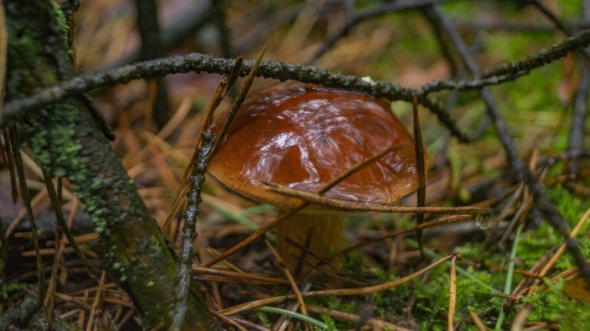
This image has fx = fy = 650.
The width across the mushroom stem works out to 2 centimeters.
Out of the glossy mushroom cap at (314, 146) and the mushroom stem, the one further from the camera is the mushroom stem.
